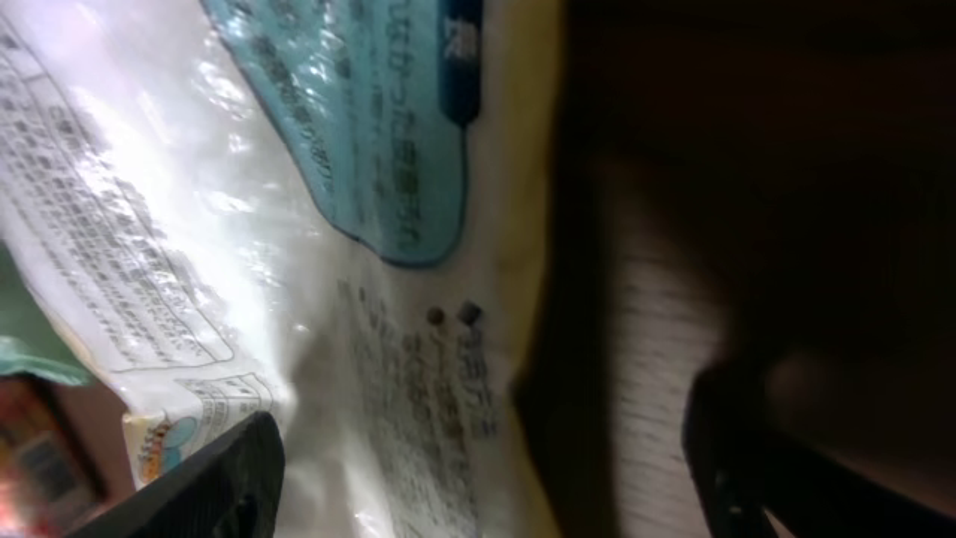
The printed barcode at 45,464 is on the left or the right of the end effector?
=> Left
What depth would a depth sensor at the camera report for the printed barcode at 45,464 in cm?
=> ~20.4 cm
Robot, how far up or down in your own frame do you need to shift to line up with the printed barcode at 45,464 in cm?
=> Down by 9.0 cm
